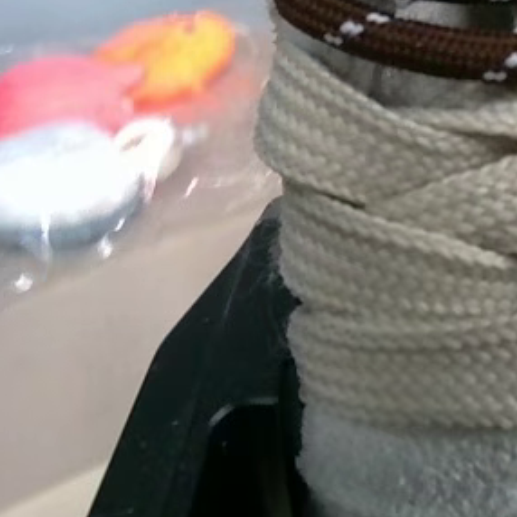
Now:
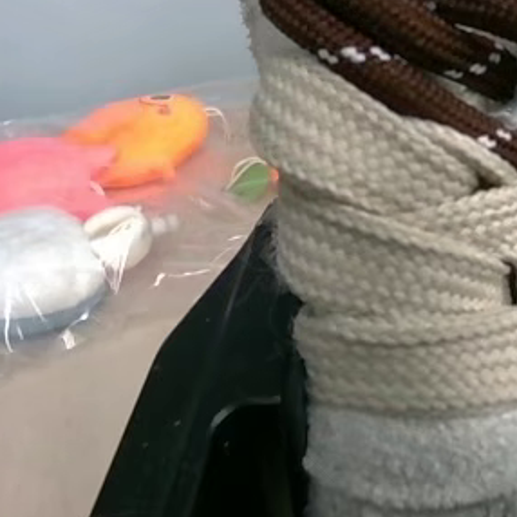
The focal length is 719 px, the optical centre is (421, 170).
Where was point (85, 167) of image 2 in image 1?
[114, 84]
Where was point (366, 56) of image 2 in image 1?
moved
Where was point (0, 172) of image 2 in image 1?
[31, 89]
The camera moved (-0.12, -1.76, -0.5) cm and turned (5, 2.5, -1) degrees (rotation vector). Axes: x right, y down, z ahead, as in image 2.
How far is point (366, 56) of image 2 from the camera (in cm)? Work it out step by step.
In image 1: it moved, so can't triangulate
Depth by eye ≈ 5.9 cm
